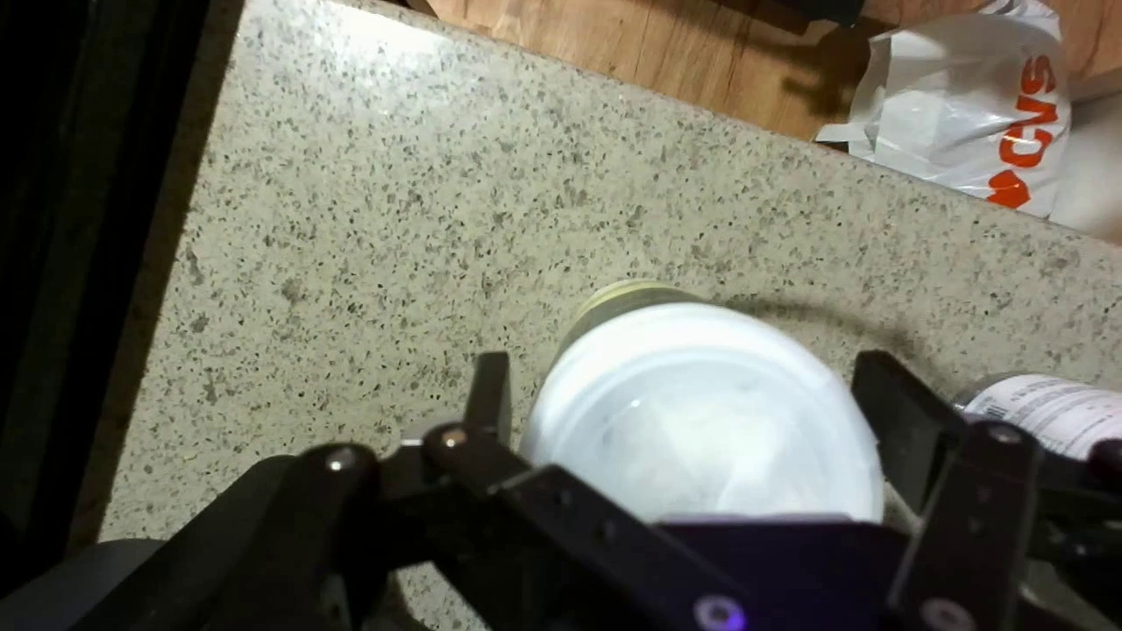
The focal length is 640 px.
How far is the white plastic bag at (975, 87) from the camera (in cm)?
91.1
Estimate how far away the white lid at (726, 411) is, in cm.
14.3
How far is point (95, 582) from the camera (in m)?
0.309
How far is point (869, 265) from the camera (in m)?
0.345
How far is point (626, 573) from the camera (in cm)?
7.6
